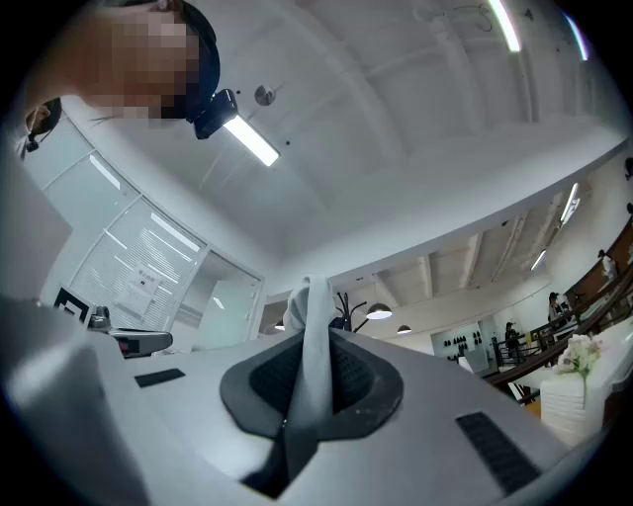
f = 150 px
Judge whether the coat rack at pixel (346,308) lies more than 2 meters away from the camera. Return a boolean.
false

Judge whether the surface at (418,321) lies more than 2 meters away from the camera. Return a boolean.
true

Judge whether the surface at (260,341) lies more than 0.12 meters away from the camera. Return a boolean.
false

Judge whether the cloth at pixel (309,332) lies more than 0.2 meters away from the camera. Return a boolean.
false

